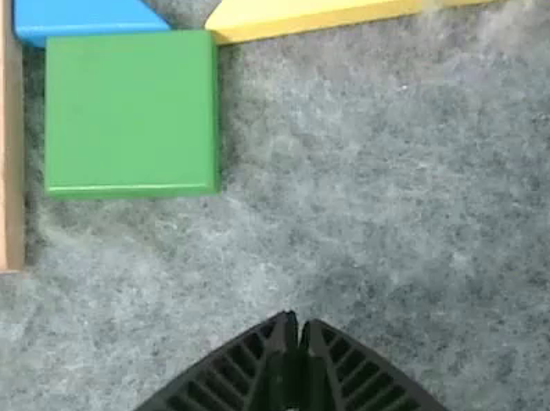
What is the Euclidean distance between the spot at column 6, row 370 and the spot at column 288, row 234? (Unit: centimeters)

That's roughly 6.7 cm.

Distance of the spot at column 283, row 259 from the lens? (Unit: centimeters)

13.9 cm, roughly.

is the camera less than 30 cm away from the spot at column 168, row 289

yep

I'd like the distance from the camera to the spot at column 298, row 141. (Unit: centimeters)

Close to 14.3 cm.

